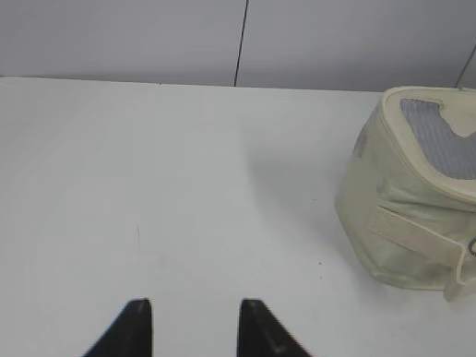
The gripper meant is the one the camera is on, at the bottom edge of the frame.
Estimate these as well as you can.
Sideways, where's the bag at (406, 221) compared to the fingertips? Right 7.3 in
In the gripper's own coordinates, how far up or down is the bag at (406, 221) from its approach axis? Down 3.0 in
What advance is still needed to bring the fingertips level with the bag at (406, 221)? 10.4 in
